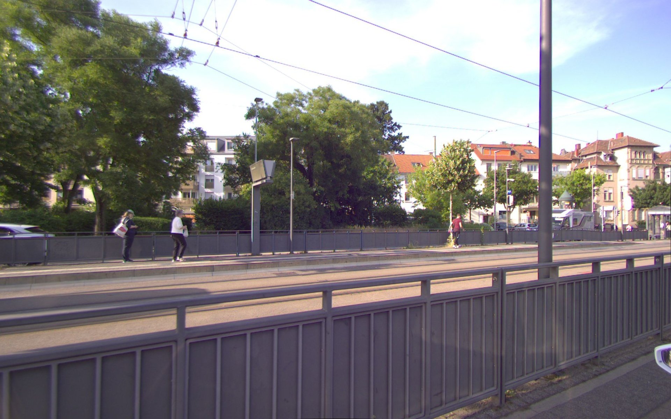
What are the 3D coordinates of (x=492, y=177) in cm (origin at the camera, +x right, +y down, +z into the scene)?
(2511, -534, 5590)

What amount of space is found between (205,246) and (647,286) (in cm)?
1210

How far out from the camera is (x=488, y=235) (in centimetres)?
2074

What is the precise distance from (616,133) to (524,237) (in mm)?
71077

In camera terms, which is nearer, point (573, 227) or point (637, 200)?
point (573, 227)

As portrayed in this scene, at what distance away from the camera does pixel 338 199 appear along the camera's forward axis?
32.4m

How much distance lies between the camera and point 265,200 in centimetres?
2258

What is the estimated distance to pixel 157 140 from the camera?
17810 millimetres

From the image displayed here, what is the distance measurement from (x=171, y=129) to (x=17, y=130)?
1079 centimetres

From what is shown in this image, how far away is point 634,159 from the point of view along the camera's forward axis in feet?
217

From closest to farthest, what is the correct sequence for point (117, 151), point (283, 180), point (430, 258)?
point (430, 258) → point (117, 151) → point (283, 180)

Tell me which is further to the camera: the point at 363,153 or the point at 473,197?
the point at 473,197

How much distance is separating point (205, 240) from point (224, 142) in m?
53.3

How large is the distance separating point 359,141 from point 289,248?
11.7m

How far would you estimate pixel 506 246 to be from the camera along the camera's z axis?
17.1 m

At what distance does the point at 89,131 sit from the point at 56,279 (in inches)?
426

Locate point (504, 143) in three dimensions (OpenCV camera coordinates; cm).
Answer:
(3368, -1343, 6984)

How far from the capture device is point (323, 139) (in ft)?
75.1

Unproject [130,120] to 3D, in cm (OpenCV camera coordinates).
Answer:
(-954, -404, 1583)

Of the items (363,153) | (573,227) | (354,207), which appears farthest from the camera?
(354,207)

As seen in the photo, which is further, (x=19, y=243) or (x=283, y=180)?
(x=283, y=180)

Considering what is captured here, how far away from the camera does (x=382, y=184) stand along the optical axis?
3796 centimetres

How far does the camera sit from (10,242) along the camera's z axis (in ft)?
32.7
